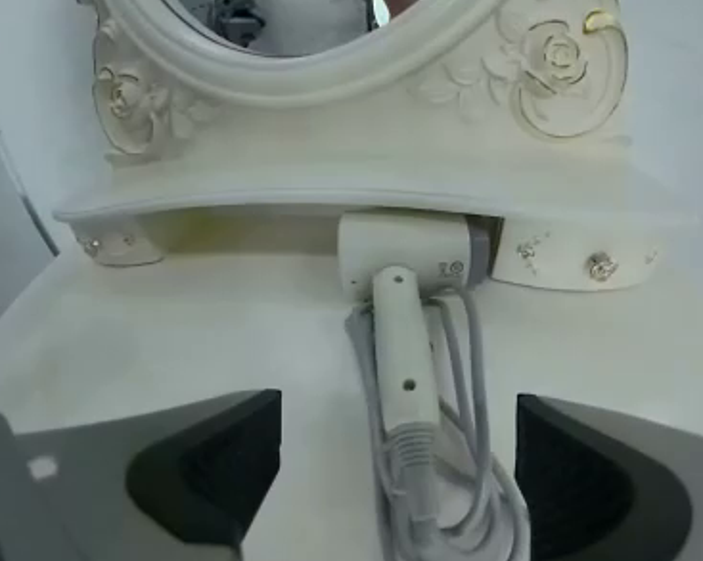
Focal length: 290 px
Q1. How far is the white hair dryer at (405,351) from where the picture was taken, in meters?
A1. About 0.167 meters

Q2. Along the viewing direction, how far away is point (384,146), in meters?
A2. About 0.294 meters

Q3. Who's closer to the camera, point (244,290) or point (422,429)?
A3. Point (422,429)

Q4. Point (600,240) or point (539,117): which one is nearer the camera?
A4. Point (600,240)

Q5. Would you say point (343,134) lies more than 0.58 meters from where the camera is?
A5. No

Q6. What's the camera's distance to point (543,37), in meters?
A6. About 0.182 meters

